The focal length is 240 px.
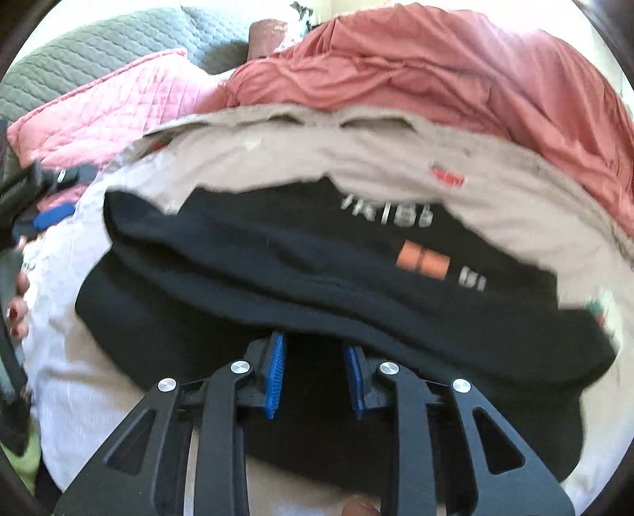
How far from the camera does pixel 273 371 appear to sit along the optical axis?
0.075 m

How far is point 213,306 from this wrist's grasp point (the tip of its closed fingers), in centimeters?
6.1

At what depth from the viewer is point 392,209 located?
0.735 feet

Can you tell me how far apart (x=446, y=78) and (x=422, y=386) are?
0.523 metres

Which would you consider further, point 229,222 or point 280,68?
point 280,68

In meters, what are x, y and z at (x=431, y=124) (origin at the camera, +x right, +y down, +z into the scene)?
(0.218, -0.255, 0.364)

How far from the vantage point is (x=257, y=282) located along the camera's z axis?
0.459 ft

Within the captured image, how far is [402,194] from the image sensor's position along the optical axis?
0.253 meters

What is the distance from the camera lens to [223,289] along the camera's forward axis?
0.462 feet

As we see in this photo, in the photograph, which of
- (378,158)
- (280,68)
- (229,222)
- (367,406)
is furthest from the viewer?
(280,68)

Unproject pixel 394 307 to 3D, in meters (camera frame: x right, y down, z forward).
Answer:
(0.045, 0.026, 0.131)

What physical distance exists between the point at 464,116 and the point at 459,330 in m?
0.481

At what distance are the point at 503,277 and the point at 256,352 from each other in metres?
0.195

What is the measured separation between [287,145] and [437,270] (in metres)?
0.304

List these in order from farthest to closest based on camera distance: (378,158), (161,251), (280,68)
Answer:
(280,68), (378,158), (161,251)

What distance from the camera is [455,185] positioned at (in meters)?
0.257

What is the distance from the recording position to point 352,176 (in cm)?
28.1

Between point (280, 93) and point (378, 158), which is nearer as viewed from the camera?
point (378, 158)

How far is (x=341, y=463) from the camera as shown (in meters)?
0.094

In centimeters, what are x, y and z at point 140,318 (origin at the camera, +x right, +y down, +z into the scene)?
(-12.8, 4.2, 14.2)

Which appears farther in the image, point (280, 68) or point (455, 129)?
point (280, 68)

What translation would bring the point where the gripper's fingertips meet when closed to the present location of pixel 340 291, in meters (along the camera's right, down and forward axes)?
(0.013, -0.020, 0.003)

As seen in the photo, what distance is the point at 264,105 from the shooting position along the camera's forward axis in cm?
42.4

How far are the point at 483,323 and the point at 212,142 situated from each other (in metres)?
0.487

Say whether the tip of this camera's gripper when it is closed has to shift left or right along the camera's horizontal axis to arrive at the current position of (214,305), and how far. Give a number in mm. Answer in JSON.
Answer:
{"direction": "left", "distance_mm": 59}

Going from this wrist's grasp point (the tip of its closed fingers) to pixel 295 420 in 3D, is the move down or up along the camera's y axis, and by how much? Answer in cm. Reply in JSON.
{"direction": "down", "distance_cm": 4.9}

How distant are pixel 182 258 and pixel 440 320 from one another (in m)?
0.179
